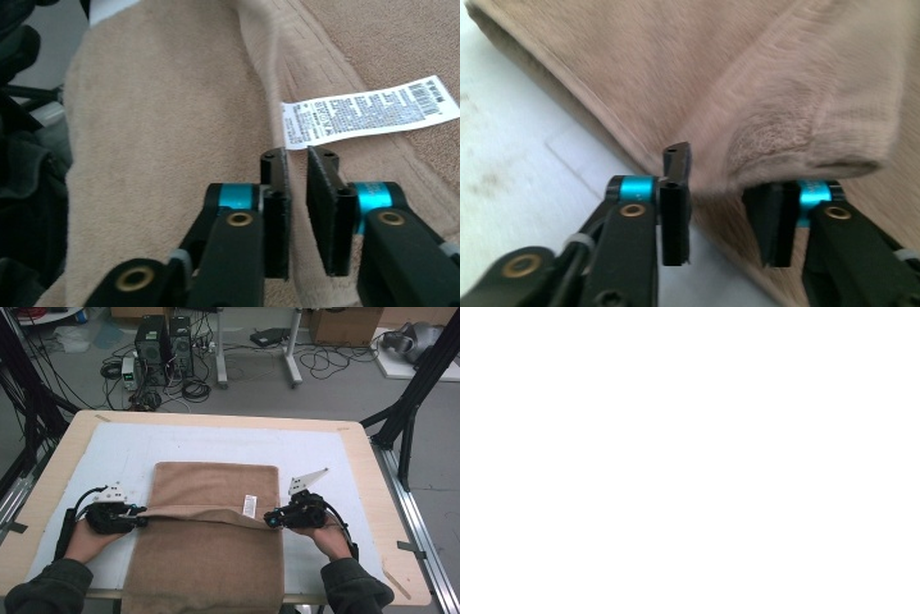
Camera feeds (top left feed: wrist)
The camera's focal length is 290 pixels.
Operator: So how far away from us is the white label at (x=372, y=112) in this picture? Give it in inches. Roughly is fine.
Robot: about 7in
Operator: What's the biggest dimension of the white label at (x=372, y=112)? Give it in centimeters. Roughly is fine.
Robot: about 10cm
